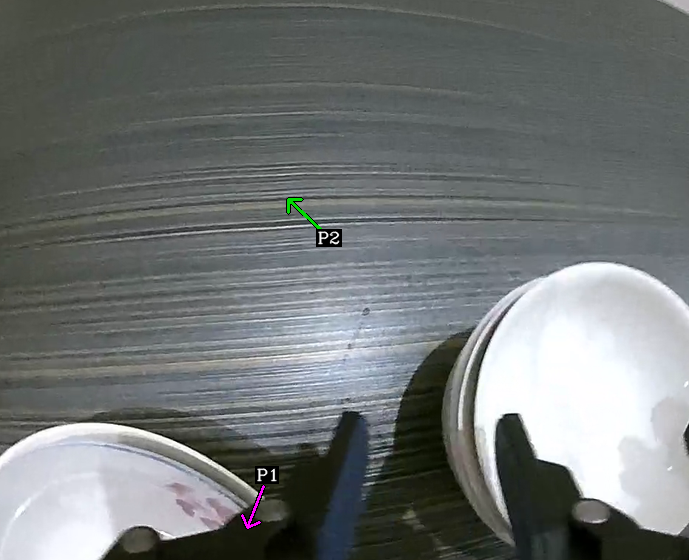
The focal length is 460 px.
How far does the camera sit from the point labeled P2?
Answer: Approx. 23.2 centimetres.
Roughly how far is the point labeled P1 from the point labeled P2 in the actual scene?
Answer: Approx. 18.0 centimetres.
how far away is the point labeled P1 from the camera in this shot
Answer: Approx. 7.4 centimetres.
